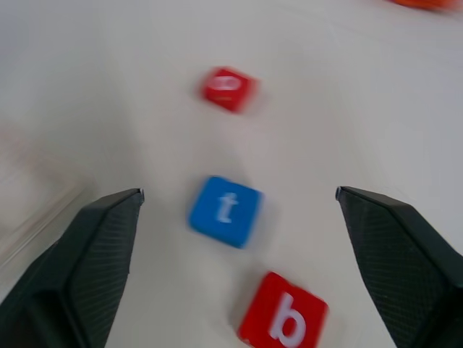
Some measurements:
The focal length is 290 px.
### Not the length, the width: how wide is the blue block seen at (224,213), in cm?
3

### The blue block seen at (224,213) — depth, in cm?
14

